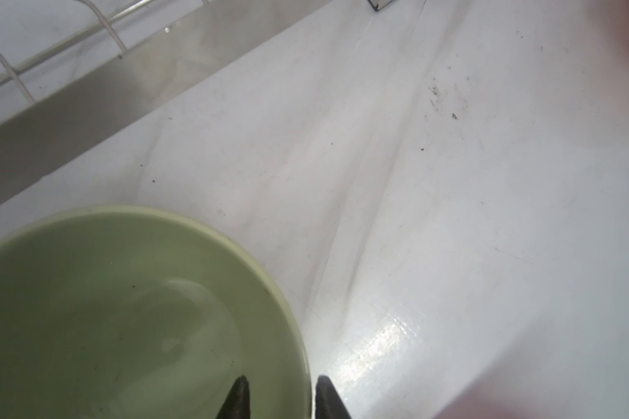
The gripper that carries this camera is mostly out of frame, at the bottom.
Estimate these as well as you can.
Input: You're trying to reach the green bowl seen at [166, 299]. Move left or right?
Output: left
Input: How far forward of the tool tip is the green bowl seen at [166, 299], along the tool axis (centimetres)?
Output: 4.3
